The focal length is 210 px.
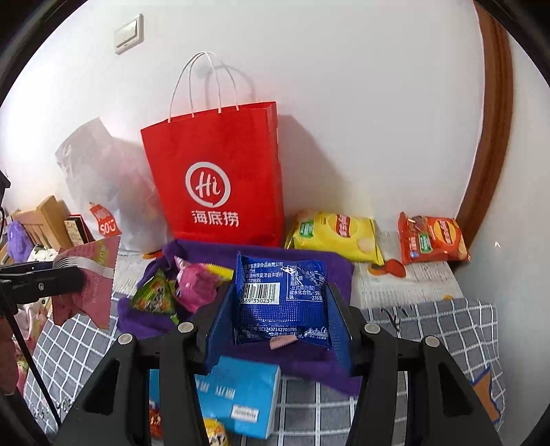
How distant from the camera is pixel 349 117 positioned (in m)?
0.33

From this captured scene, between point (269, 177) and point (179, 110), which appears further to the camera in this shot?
point (179, 110)

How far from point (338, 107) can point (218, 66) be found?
0.23 m

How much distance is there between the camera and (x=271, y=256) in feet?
1.23

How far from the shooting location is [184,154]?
296 mm

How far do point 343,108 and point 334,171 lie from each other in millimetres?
127

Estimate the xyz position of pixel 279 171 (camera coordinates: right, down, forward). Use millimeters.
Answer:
(2, -118, 388)

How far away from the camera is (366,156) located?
0.37 m

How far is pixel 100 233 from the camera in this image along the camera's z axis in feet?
1.22

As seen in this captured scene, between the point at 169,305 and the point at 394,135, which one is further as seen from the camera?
the point at 394,135

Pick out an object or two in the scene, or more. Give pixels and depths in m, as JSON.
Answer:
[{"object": "tall paper bag", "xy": [220, 172], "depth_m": 0.307}, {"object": "blue snack packet", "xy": [280, 302], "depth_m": 0.104}, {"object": "cloth", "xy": [340, 276], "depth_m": 0.324}]

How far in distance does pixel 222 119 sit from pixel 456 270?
62.2cm

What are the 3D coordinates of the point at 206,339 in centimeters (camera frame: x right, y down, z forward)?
(-2.7, 4.0, 7.0)

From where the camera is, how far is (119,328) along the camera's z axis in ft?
0.86

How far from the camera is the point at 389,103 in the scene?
29.6cm

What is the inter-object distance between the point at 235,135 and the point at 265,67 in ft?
0.53

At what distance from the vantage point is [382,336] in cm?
6.9

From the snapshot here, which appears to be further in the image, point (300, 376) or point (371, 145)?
point (371, 145)
